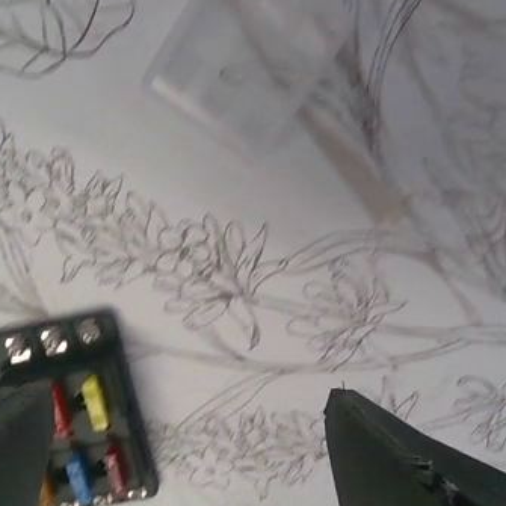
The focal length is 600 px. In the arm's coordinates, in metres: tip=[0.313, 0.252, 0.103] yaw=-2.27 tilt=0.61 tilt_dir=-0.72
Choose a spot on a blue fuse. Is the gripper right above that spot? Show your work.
Blue fuse: at (77, 470)
Where the gripper would land: (181, 313)
Offset right in the picture ≈ -0.041 m
Offset up in the picture ≈ -0.055 m
Picture right, in the arm's axes = (cos(yaw), sin(yaw)) = (cos(-2.27), sin(-2.27)) = (-0.644, -0.765)
Picture up, in the arm's axes = (-sin(yaw), cos(yaw)) = (0.765, -0.644)
Move = offset right × picture right + offset up × picture up = -0.041 × (-0.644, -0.765) + (-0.055) × (0.765, -0.644) = (-0.016, 0.067) m
Target = tip + move = (0.313, 0.252) + (-0.016, 0.067) = (0.297, 0.319) m
Length of the move = √((-0.016)² + 0.067²) = 0.069 m
Lined up (within 0.02 m)? 0.069 ≥ 0.02, so no
